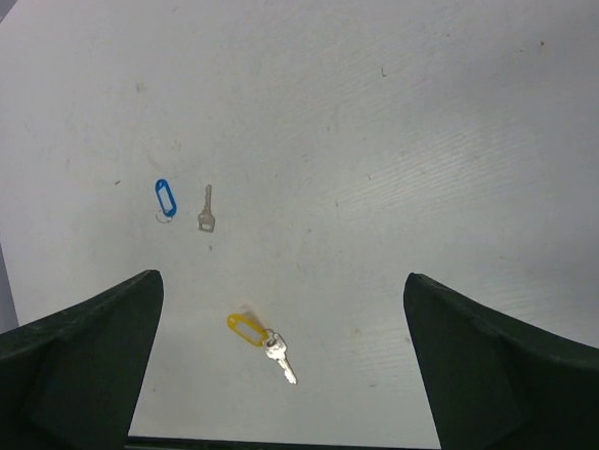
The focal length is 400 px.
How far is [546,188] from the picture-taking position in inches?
11.00

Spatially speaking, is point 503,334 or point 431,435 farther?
point 431,435

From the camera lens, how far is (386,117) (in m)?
0.334

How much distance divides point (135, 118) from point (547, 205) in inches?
17.94

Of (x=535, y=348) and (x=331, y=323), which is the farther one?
(x=331, y=323)

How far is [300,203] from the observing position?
385 millimetres

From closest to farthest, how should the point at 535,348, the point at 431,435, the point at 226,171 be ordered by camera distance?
the point at 535,348, the point at 431,435, the point at 226,171

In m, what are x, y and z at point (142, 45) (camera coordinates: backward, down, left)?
(-0.486, -0.219, 0.192)

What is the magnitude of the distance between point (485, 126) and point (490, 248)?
0.090 m

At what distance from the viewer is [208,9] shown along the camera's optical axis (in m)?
0.426

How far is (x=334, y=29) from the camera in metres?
0.352

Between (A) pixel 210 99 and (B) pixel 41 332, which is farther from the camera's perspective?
(A) pixel 210 99

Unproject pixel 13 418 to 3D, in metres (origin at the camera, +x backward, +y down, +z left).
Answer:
(-0.066, 0.033, 0.048)

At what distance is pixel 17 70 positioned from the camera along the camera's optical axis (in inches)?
25.75

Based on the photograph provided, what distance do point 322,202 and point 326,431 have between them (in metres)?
0.222

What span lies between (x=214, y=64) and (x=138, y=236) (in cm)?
23.9

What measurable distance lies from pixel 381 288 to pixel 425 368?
222 mm

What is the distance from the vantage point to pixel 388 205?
0.339 m

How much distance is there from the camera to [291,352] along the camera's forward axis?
40.5cm

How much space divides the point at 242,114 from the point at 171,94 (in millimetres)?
112

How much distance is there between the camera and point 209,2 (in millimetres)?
424

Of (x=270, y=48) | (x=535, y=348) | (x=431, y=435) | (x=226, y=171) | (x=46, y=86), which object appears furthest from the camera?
(x=46, y=86)

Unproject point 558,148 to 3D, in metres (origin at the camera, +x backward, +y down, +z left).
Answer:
(-0.274, -0.052, -0.175)
